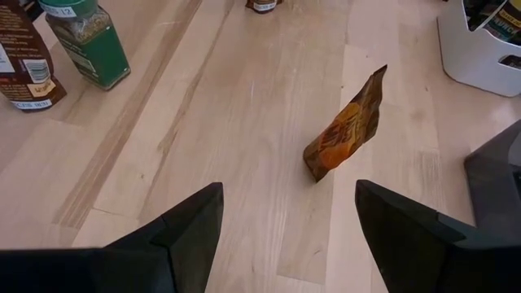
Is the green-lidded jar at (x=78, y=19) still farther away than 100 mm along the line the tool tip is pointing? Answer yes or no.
yes
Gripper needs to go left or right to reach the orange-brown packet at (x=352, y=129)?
I'd say right.
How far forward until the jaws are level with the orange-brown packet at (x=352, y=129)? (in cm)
About 13.2 cm.
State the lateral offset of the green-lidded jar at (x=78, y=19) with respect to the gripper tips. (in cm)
17.5 cm left or so.
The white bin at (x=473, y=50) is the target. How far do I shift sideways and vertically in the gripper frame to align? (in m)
Move 0.292 m right and 0.056 m up.
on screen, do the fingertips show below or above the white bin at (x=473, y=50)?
The fingertips appear below the white bin at (x=473, y=50) in the camera image.
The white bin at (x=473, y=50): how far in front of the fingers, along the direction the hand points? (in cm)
Still 30.3 cm.
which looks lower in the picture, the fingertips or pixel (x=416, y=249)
Pixel (x=416, y=249) is lower in the picture.
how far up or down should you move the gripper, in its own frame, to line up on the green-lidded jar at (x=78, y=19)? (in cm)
It's 8.1 cm up in the gripper's frame.
